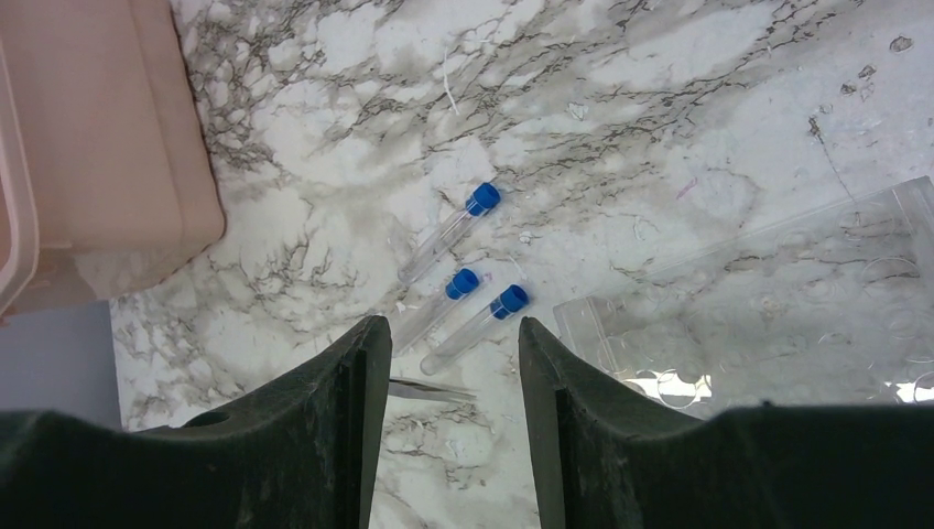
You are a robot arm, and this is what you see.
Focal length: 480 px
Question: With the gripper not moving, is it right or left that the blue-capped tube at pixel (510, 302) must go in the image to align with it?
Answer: left

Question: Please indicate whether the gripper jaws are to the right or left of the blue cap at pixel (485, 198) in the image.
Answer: left

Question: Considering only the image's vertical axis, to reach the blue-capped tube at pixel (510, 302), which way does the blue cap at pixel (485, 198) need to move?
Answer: down

